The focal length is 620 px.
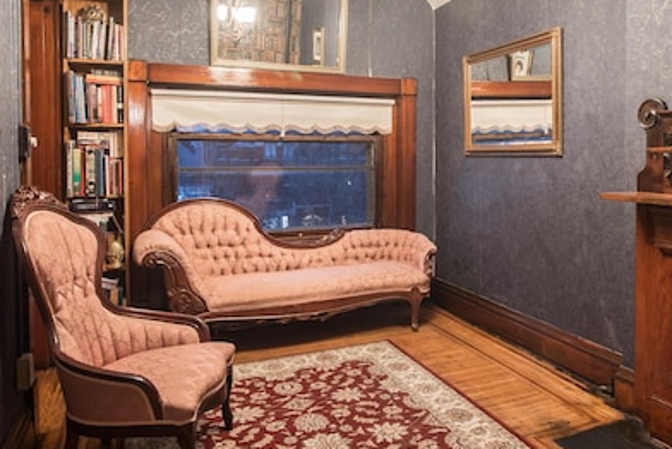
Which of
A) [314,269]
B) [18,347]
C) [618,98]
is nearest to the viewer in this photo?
[18,347]

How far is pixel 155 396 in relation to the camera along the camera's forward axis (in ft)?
7.47

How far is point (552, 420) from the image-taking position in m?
2.94

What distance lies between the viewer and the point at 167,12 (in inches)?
183

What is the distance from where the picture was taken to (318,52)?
16.3ft

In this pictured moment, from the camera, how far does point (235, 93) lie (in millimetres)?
4835

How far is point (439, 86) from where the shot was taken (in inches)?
206

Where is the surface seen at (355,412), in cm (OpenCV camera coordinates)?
(11, 93, 311)

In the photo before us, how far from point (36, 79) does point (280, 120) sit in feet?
5.48

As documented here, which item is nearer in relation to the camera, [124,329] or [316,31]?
[124,329]

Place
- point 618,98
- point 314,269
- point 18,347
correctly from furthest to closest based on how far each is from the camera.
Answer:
point 314,269, point 618,98, point 18,347

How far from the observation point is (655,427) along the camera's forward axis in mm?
2687

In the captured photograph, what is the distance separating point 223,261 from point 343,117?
1.49m

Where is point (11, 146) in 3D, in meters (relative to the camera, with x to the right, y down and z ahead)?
(-1.30, -0.32, 2.69)

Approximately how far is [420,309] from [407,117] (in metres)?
1.62

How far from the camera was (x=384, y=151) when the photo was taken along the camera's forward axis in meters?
5.26

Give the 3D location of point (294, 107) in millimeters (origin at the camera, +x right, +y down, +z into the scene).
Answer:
(-320, -933, 4973)

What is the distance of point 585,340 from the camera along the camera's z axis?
348 centimetres

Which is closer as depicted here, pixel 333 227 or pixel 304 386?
pixel 304 386

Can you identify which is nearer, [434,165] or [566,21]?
[566,21]

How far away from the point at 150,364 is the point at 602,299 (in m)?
2.37

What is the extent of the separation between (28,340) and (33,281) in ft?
1.86

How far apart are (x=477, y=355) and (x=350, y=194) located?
6.35 feet
